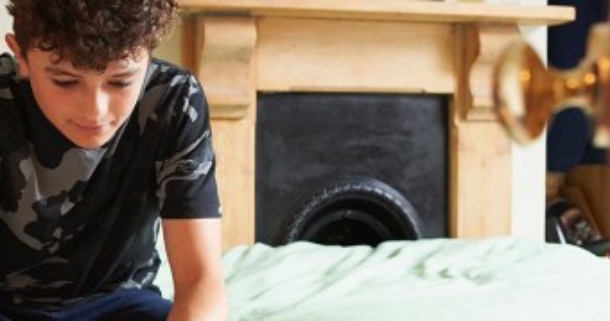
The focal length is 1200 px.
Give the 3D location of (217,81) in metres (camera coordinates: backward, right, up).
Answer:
(-3.15, -0.23, 0.21)

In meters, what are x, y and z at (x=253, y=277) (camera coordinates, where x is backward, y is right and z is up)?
(-2.00, -0.09, -0.20)

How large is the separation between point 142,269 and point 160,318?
15 cm

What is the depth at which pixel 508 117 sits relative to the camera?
1.29 feet

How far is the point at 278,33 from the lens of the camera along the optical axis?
325 cm

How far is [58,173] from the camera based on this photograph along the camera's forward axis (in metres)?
1.37

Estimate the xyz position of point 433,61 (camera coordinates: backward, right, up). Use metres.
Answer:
(-3.40, 0.36, 0.28)

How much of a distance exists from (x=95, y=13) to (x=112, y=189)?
25cm

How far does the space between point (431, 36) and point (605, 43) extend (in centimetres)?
305

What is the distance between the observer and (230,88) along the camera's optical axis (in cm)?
316

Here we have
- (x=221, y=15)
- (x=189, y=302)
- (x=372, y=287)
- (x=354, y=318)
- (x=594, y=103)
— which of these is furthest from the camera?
(x=221, y=15)

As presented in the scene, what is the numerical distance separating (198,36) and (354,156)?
57 centimetres

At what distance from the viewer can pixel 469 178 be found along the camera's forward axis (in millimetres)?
3434

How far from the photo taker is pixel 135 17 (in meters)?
1.26

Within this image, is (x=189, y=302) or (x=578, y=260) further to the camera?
(x=578, y=260)

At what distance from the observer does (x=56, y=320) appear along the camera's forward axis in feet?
4.50

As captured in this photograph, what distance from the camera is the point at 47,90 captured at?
1.29 m

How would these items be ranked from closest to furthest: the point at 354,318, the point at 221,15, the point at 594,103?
1. the point at 594,103
2. the point at 354,318
3. the point at 221,15

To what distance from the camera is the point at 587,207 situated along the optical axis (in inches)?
162

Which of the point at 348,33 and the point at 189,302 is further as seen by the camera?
the point at 348,33

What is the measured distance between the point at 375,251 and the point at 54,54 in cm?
118

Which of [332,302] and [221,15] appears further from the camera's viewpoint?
[221,15]

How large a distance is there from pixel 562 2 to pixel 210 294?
2757mm
